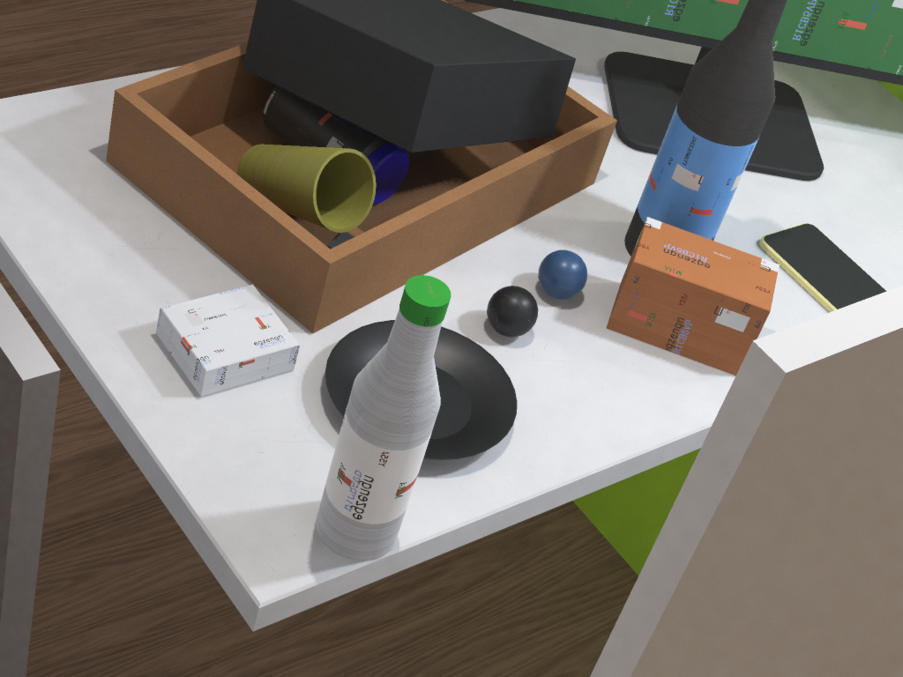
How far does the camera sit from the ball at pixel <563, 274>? 1.42 m.
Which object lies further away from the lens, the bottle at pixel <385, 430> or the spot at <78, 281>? The spot at <78, 281>.
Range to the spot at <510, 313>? 1.37 m.
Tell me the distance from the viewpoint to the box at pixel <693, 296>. 1.39 m.
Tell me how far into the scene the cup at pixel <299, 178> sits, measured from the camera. 1.36 m.
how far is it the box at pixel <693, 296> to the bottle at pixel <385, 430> 0.40 m.
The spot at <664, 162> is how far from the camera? 1.46 m.
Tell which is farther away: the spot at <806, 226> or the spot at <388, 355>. The spot at <806, 226>.
